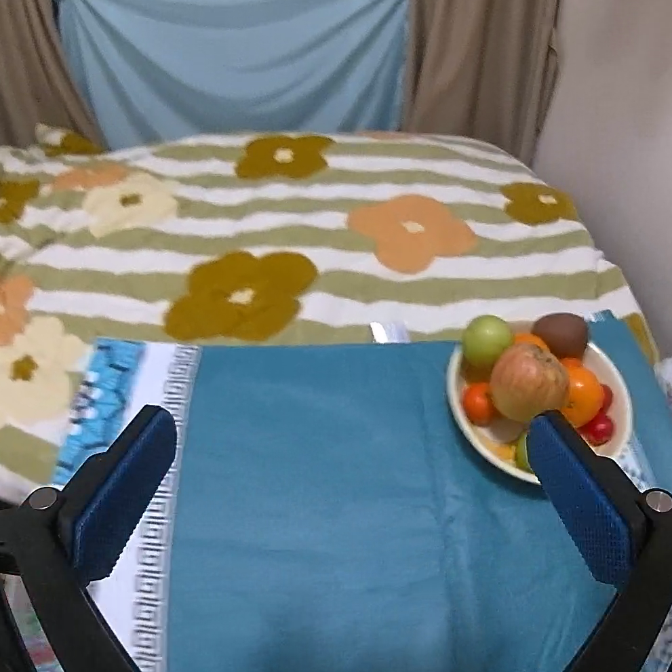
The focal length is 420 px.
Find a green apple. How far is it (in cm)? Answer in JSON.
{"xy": [485, 336], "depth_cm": 37.0}
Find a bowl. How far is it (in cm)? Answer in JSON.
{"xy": [493, 437], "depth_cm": 36.0}
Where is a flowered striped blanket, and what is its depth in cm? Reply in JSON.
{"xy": [34, 253], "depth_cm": 80.8}
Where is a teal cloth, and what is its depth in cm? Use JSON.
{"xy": [376, 593], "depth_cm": 25.8}
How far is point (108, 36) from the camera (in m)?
1.12
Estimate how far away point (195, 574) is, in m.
0.26
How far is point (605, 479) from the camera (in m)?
0.07
